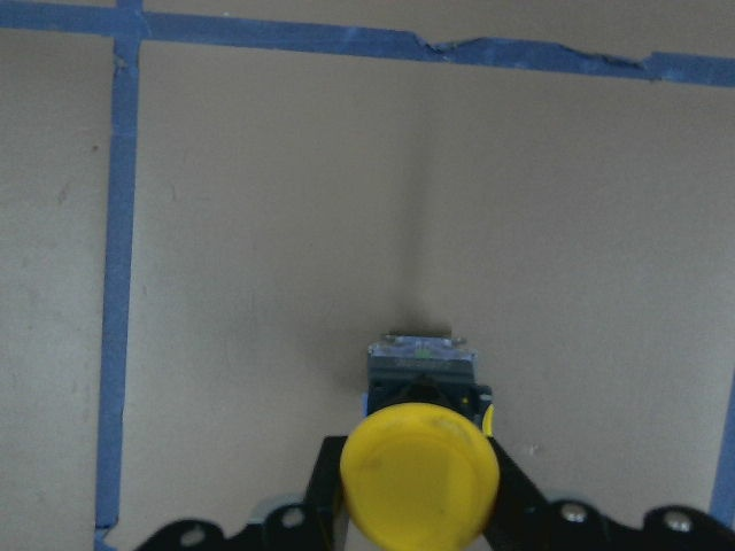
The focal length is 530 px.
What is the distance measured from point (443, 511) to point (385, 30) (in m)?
0.16

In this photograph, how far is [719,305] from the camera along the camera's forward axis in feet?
0.64

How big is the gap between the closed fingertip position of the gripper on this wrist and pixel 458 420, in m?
0.03

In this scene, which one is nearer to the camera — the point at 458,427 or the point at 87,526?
the point at 458,427

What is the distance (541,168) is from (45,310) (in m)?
0.20

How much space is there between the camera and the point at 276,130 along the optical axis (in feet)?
0.64

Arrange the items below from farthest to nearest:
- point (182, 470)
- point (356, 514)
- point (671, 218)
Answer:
point (182, 470)
point (671, 218)
point (356, 514)

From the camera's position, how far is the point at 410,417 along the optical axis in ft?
0.46

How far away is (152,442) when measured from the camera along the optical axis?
213 millimetres

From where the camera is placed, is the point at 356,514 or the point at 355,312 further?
the point at 355,312

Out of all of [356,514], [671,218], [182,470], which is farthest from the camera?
[182,470]

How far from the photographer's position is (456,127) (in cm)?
19.3

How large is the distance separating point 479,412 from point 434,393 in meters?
0.03

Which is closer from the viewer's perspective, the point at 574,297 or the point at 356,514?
the point at 356,514

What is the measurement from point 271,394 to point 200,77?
0.400 feet

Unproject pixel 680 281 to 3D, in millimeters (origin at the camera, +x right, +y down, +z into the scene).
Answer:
(114, 2, 195)

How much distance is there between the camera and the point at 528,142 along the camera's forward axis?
0.19 meters

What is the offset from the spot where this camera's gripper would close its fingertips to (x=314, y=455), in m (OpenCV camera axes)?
(-0.034, 0.013, 0.050)

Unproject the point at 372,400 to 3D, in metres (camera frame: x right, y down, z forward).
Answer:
(0.001, 0.042, 0.179)

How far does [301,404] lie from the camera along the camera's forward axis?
0.21 m

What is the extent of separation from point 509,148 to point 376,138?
0.05 metres

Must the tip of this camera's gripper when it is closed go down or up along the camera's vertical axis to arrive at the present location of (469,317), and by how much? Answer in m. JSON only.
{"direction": "up", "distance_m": 0.042}

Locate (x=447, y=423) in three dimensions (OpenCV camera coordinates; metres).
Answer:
(0.020, 0.038, 0.139)

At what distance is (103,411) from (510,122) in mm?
192

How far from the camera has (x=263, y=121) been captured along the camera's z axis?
196 millimetres

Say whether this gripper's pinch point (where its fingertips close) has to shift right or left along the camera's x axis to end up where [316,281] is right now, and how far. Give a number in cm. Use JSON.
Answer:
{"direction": "left", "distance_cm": 3.2}

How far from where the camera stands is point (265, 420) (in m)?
0.21
